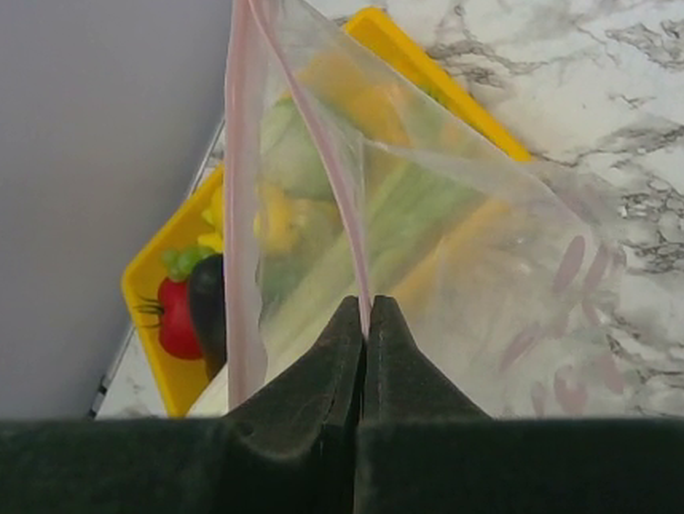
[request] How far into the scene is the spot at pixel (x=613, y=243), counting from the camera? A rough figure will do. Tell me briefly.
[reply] Roughly 43 centimetres from the viewpoint.
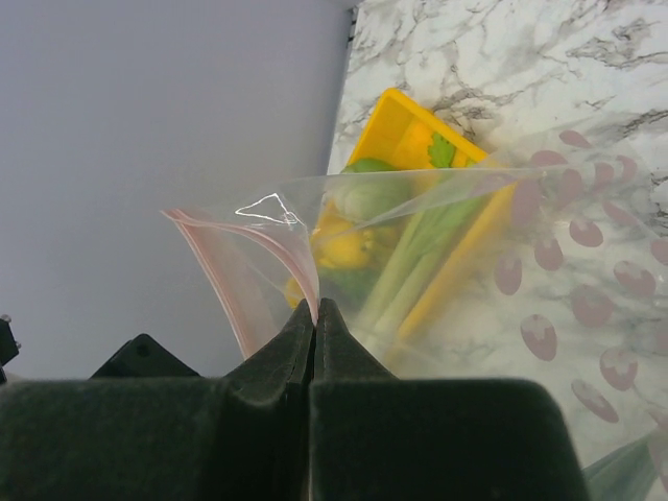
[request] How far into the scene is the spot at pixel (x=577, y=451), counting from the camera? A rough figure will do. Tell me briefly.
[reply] Roughly 37 centimetres from the viewpoint.
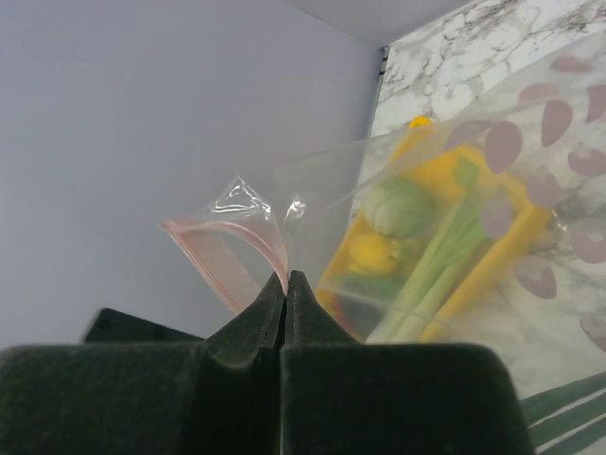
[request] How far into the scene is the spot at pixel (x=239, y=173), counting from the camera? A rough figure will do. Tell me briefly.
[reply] Roughly 71 centimetres from the viewpoint.
